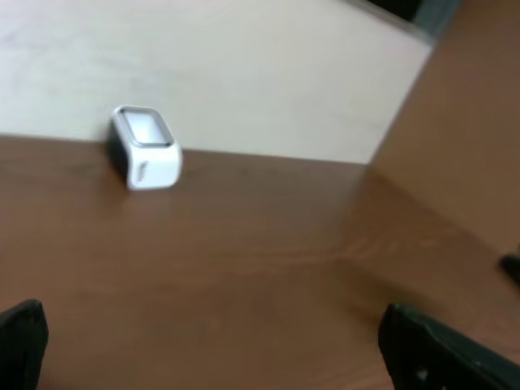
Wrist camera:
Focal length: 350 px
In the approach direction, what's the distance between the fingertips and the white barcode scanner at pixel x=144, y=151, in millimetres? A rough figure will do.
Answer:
around 415 mm
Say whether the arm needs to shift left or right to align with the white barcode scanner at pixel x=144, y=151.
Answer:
left
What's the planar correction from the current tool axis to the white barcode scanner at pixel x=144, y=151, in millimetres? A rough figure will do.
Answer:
96 mm left and 95 mm down
